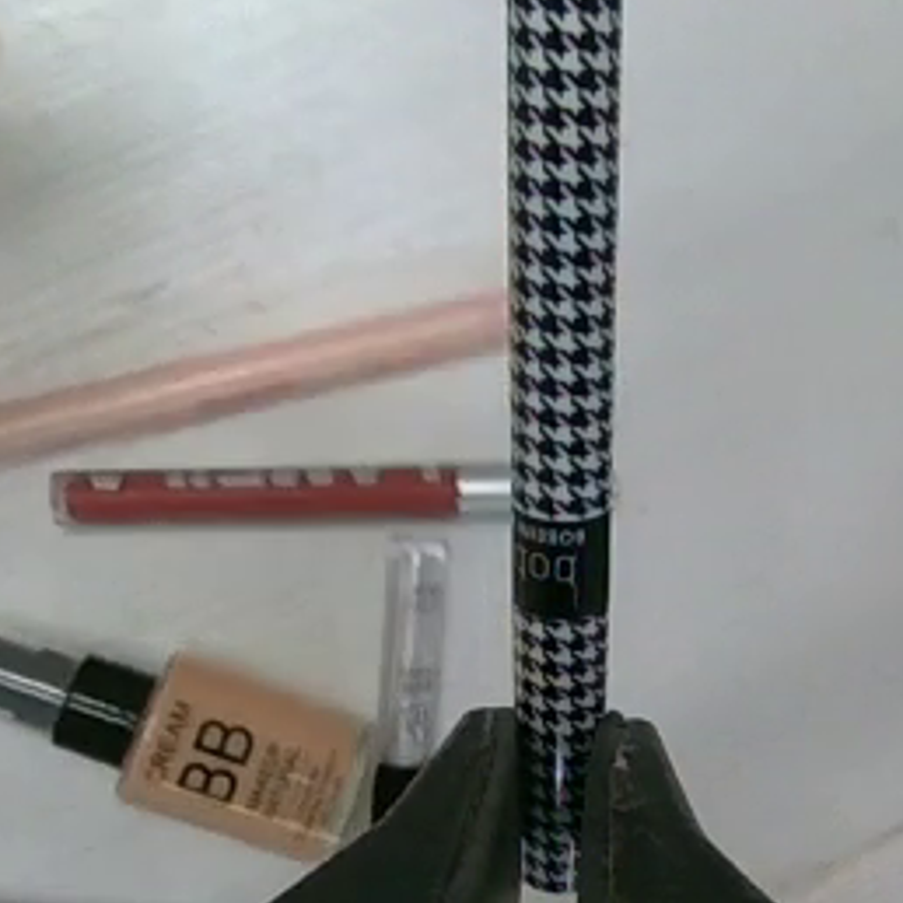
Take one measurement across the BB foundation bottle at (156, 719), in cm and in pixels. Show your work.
Real size ~ 3.3 cm
Edges: (129, 800), (178, 657)
Size in the image = sqrt((178 - 129)**2 + (800 - 657)**2) = 151 px
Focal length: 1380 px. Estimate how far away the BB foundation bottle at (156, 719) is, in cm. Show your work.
Depth = focal length * real size / size in the image = 1380 * 3.3 / 151 = 30.2 cm
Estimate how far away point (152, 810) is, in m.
0.31
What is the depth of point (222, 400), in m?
0.32
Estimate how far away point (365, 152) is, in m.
0.33
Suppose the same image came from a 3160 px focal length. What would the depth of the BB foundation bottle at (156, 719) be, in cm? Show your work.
Depth = focal length * real size / size in the image = 3160 * 3.3 / 151 = 69.1 cm
